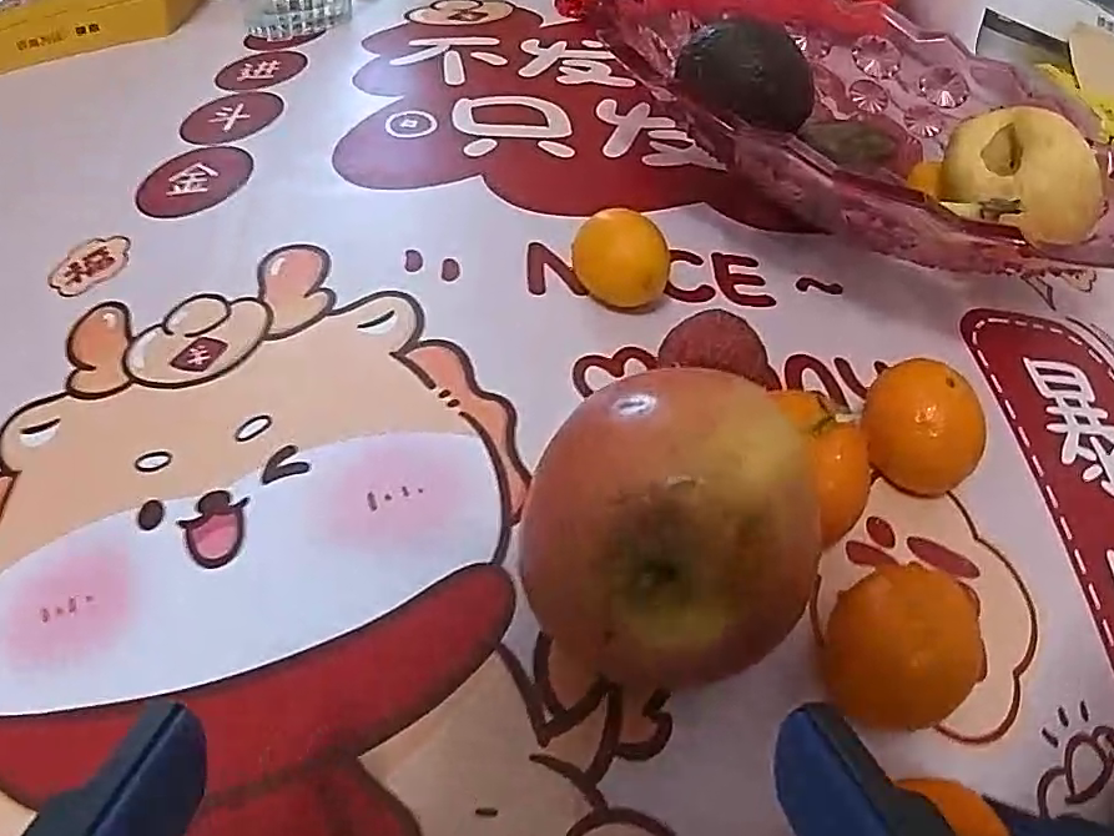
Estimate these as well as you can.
Q: Two boxes are each made to snugly fit one item, the small orange at column 619, row 258 or the big red-green apple at column 669, row 533. Which box is made for the small orange at column 619, row 258, the smaller box or the bigger box?
(a) the bigger box (b) the smaller box
A: b
Q: If a photographer sorted just the big red-green apple at column 669, row 533 and the avocado into near and far layers, would the avocado go in the background or the foreground?
(a) the foreground (b) the background
A: b
Q: If the gripper always grabs whichever remaining object is closest to the camera, would it grab the lychee earlier than the big red-green apple at column 669, row 533?
(a) no (b) yes
A: a
Q: Which of the small orange at column 619, row 258 or the big red-green apple at column 669, row 533 would leave less free room in a box after being packed?
(a) the big red-green apple (b) the small orange
A: a
Q: If this photo were turned upside down, which would then appear higher in it: the avocado or the small orange at column 619, row 258?
(a) the avocado (b) the small orange
A: b
Q: Is the pixel column number of the avocado higher than that of the image's centre column?
(a) yes (b) no
A: a
